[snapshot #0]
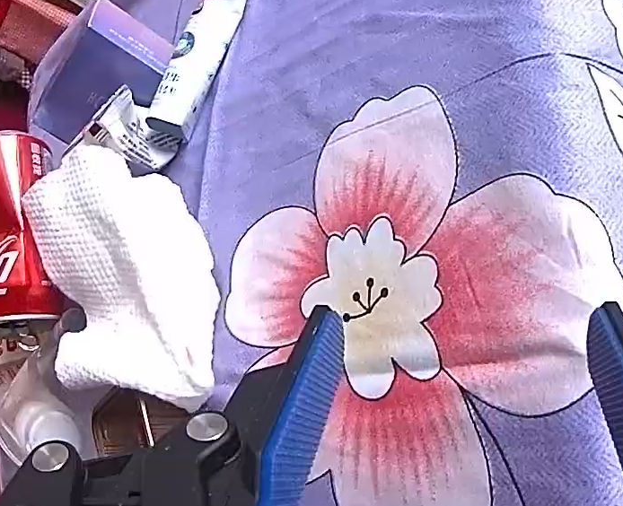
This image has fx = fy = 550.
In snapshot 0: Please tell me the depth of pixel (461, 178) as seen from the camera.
185 millimetres

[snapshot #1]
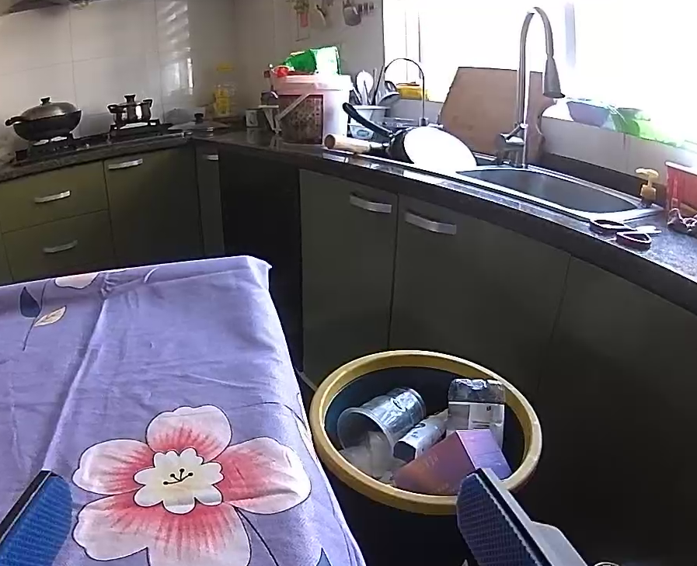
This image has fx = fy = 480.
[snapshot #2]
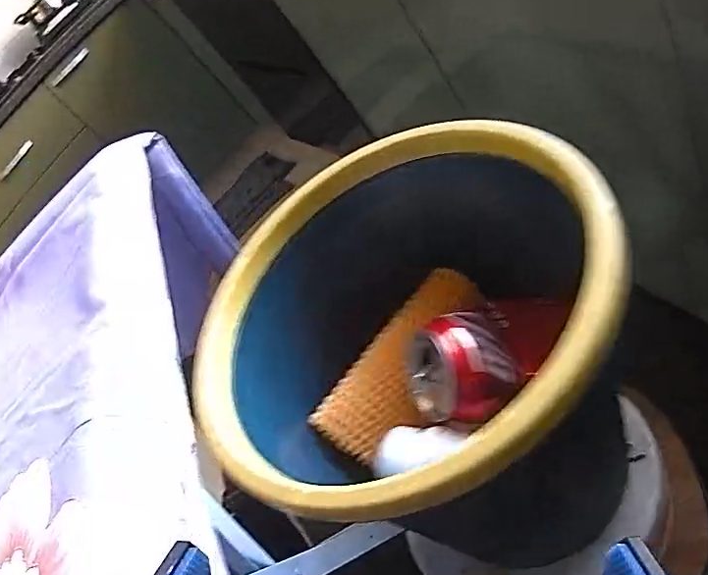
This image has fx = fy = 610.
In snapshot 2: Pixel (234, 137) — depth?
2040 millimetres

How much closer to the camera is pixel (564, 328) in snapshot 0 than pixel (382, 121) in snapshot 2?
1042 millimetres

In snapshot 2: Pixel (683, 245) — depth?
690 millimetres

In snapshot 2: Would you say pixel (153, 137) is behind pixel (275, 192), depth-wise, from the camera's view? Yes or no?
no

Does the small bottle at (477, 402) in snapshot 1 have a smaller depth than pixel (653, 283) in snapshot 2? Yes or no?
yes

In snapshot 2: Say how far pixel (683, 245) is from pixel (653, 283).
162 millimetres

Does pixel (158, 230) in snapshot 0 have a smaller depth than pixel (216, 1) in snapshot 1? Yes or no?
yes

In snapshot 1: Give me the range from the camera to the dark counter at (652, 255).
572 millimetres

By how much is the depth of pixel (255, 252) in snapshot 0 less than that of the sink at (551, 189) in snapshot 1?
863 millimetres

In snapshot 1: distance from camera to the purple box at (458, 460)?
378 millimetres

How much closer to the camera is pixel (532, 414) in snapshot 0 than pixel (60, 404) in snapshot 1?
213 millimetres

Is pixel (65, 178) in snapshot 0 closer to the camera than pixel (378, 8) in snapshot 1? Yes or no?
yes

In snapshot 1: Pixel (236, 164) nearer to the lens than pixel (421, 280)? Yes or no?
no

